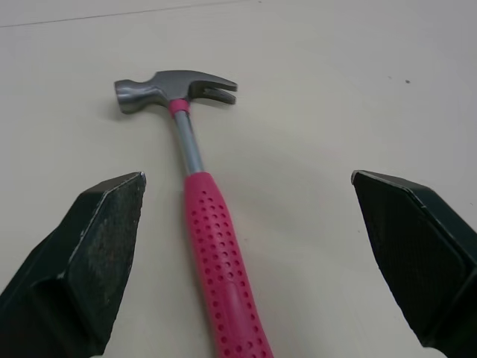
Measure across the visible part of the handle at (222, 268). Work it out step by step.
Physical size ≈ 2.1 cm
Edge pixels: (199, 276), (243, 262)
Apparent size = sqrt((243 - 199)^2 + (276 - 262)^2) = 46 px
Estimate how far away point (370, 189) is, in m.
0.089
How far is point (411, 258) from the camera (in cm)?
6.9
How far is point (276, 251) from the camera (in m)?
0.143
